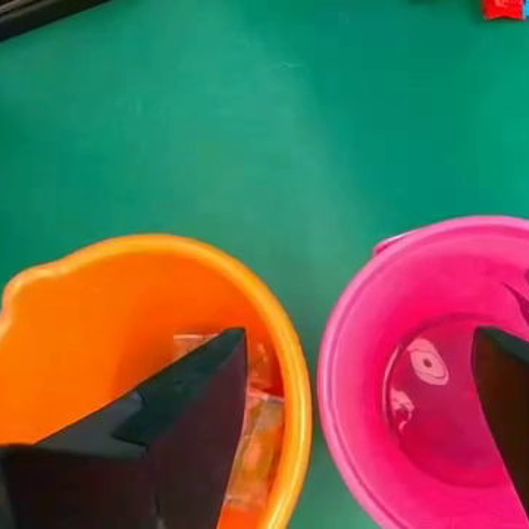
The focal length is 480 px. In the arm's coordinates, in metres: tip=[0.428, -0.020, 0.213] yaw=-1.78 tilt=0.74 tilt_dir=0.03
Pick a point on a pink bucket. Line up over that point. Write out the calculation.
Pink bucket: at (432, 404)
Where the gripper would land: (409, 411)
Error right in the image ≈ 0.015 m
Error up in the image ≈ 0.003 m
Image right, in the arm's axes = (cos(yaw), sin(yaw)) = (cos(-1.78), sin(-1.78)) = (-0.208, -0.978)
Image up, in the arm's axes = (-sin(yaw), cos(yaw)) = (0.978, -0.208)
Move = error right × image right + error up × image up = 0.015 × (-0.208, -0.978) + 0.003 × (0.978, -0.208) = (0.000, -0.015) m
Target = tip + move = (0.428, -0.020) + (0.000, -0.015) = (0.428, -0.035) m
Length of the move = √(0.000² + (-0.015)²) = 0.015 m
Lined up already (within 0.02 m)? 0.015 < 0.02, so yes
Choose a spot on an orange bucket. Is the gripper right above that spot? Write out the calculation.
Orange bucket: at (125, 338)
Where the gripper would land: (409, 411)
Error right in the image ≈ -0.163 m
Error up in the image ≈ 0.038 m
Image right, in the arm's axes = (cos(yaw), sin(yaw)) = (cos(-1.78), sin(-1.78)) = (-0.208, -0.978)
Image up, in the arm's axes = (-sin(yaw), cos(yaw)) = (0.978, -0.208)
Move = error right × image right + error up × image up = -0.163 × (-0.208, -0.978) + 0.038 × (0.978, -0.208) = (0.071, 0.152) m
Target = tip + move = (0.428, -0.020) + (0.071, 0.152) = (0.499, 0.132) m
Length of the move = √(0.071² + 0.152²) = 0.168 m
Lined up (within 0.02 m)? 0.168 ≥ 0.02, so no
